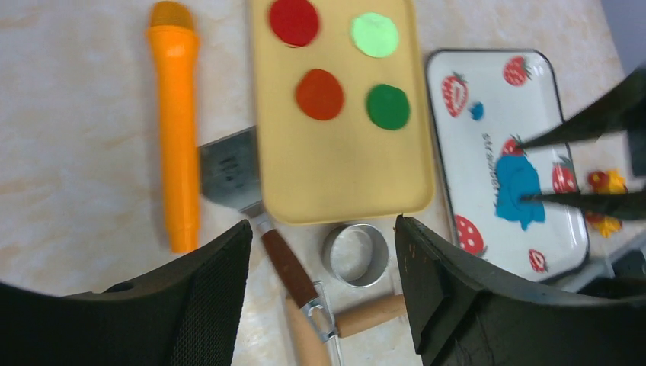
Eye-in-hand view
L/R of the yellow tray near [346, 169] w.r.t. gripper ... Right
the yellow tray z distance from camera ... 392 millimetres
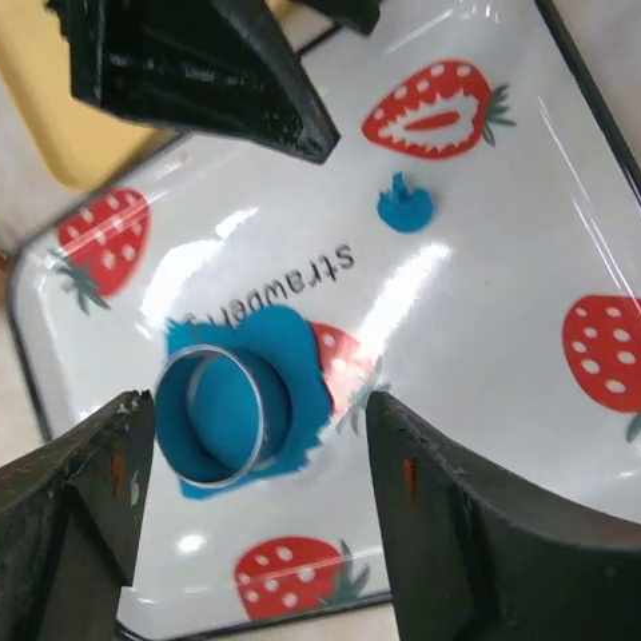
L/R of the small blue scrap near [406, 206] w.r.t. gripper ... Right
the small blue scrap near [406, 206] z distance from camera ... 278 millimetres
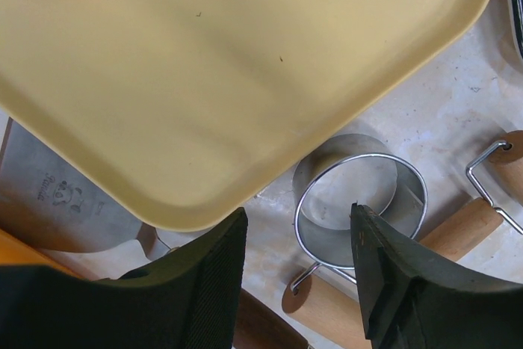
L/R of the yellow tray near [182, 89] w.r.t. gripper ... Left
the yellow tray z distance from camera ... 161 millimetres
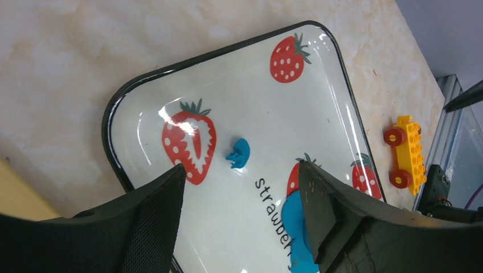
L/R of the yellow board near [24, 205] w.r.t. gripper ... Left
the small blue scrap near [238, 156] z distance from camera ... 225 millimetres
